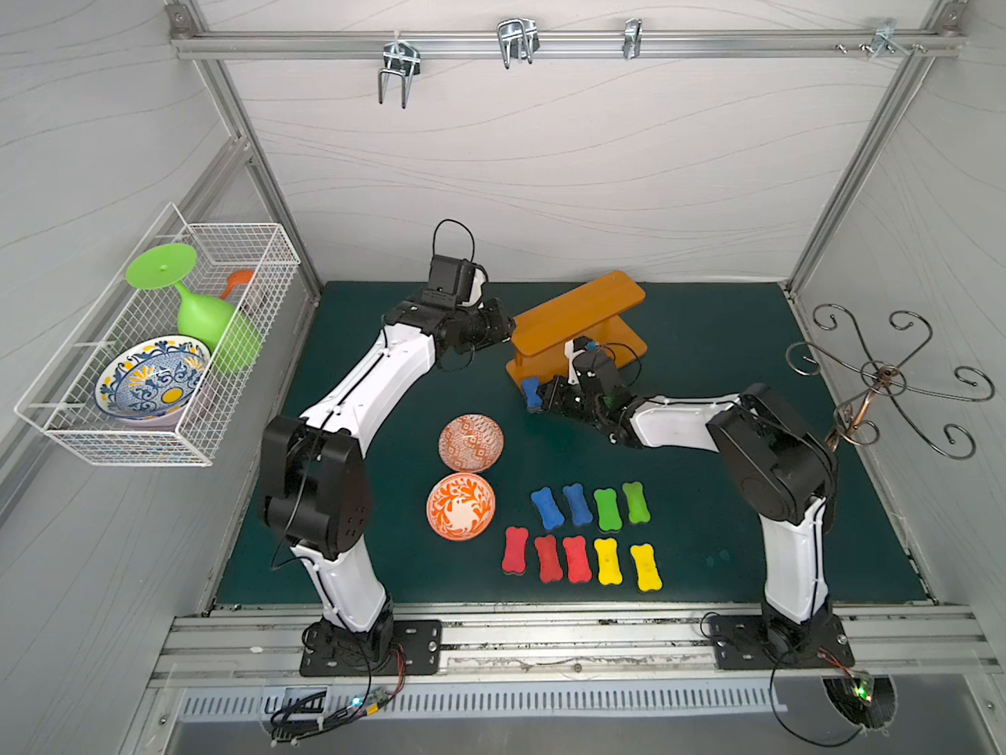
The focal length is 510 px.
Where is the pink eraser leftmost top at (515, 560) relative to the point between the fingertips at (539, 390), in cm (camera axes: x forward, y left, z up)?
-16.4, 4.1, -25.8
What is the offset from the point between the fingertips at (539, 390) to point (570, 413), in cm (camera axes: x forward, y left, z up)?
-10.7, -5.2, -2.7
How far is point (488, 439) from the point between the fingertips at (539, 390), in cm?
13.5
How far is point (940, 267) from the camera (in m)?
0.830
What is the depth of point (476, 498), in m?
0.883
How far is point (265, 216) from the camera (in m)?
1.060
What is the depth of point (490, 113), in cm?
94.4
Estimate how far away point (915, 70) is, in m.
0.854
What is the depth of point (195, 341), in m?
0.633
